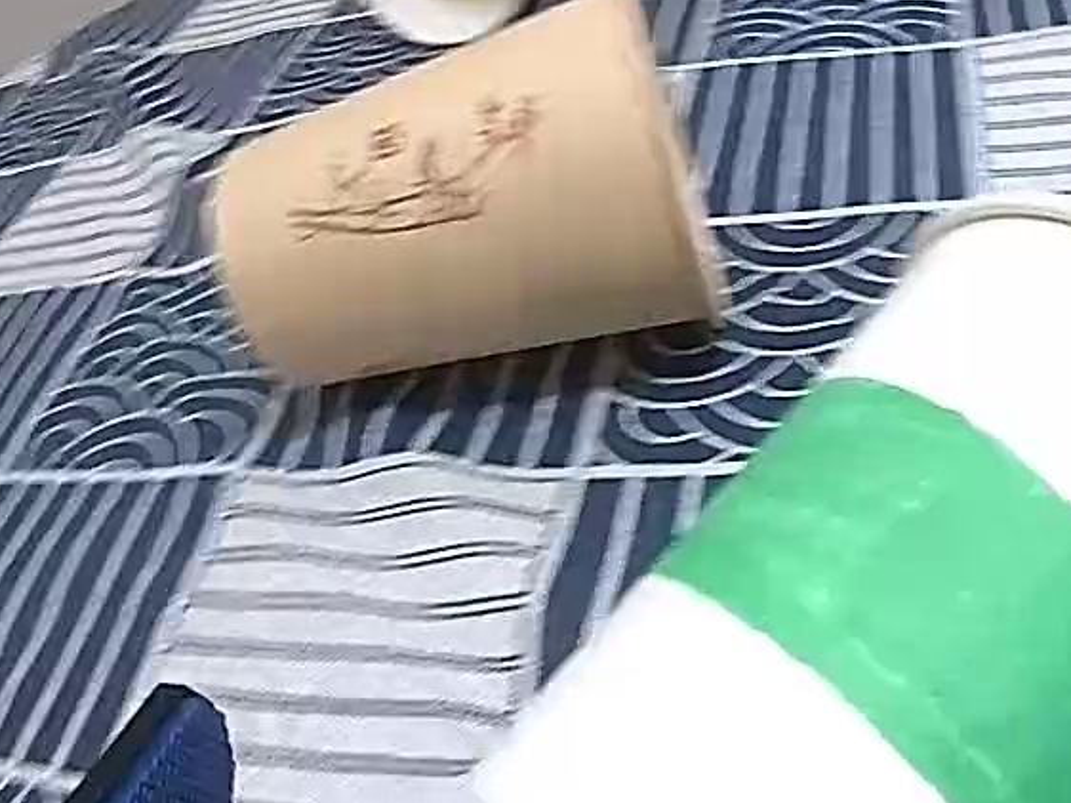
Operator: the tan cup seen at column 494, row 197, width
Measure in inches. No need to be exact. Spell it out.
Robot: two inches
